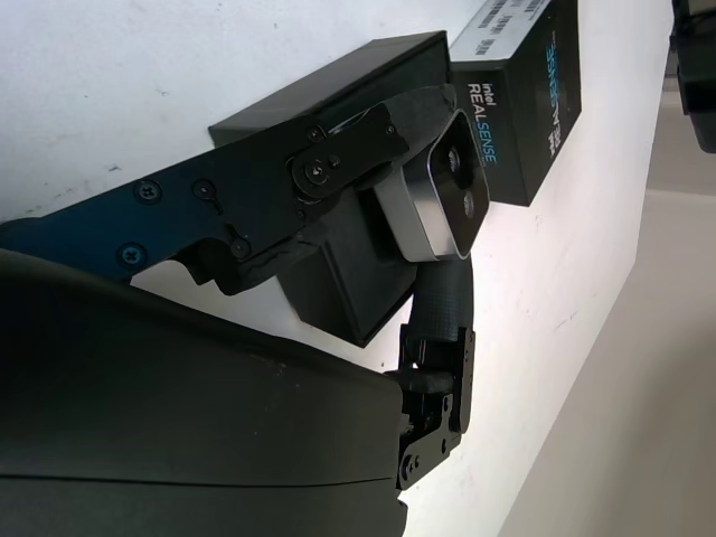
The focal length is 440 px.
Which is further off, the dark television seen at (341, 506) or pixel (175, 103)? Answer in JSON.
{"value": null}
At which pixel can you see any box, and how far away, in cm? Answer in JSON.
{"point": [335, 280], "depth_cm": 14.1}
